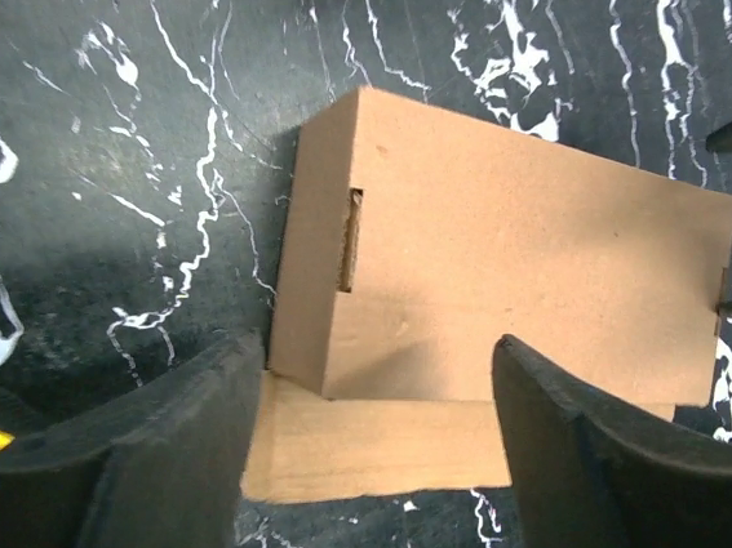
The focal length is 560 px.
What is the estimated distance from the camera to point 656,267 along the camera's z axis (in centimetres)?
21.4

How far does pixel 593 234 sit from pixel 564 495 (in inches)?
4.98

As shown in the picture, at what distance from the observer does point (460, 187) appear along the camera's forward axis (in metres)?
0.172

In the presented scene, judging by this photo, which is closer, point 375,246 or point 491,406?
point 375,246

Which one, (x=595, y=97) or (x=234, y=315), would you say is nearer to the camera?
(x=234, y=315)

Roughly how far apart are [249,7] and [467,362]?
5.64 inches

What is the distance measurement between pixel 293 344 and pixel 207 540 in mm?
80

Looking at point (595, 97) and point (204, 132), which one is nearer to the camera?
point (204, 132)

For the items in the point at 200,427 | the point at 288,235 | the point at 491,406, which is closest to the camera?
the point at 200,427

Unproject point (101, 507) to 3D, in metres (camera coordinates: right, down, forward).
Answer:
(-0.033, 0.029, 0.069)

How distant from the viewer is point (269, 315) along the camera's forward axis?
0.206 meters

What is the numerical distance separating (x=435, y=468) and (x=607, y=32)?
0.723 ft

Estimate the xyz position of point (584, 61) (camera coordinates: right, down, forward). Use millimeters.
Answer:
(104, -101, 261)

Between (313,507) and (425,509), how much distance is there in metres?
0.052

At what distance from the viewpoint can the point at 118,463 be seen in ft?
0.241

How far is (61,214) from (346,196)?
3.60 inches

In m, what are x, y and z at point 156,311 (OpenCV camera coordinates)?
(-0.070, 0.013, 0.190)

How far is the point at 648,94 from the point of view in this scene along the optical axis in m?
0.280

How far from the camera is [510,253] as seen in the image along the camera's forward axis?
0.182m

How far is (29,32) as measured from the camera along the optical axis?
0.558ft

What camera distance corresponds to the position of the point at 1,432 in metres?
0.150

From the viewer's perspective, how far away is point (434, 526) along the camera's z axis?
0.795 feet

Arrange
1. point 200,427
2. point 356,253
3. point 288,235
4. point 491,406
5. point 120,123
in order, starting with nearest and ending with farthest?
point 200,427, point 356,253, point 120,123, point 288,235, point 491,406
